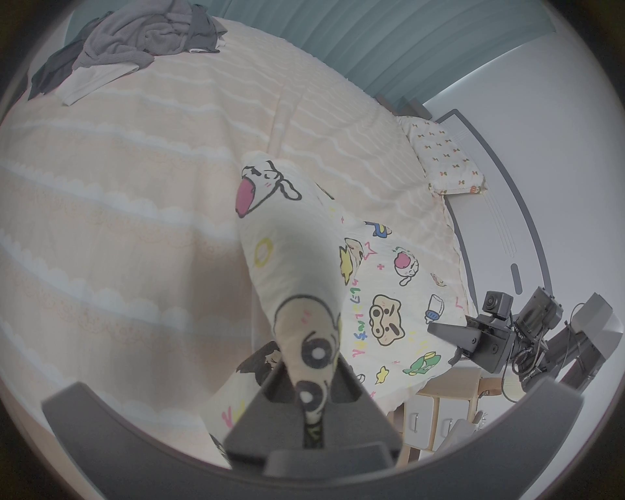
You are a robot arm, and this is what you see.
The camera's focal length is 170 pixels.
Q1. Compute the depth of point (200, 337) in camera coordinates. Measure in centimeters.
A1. around 10.1 cm

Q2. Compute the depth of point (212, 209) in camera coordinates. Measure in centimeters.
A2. around 13.2 cm

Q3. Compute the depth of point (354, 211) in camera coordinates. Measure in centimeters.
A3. around 24.5 cm

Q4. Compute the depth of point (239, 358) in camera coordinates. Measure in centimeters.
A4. around 11.0 cm

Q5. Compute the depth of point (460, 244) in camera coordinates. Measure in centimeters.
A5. around 78.8 cm

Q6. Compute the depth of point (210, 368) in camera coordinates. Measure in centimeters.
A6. around 9.6 cm

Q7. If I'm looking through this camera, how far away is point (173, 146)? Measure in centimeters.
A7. around 12.5 cm

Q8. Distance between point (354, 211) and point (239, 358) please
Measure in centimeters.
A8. around 22.9 cm

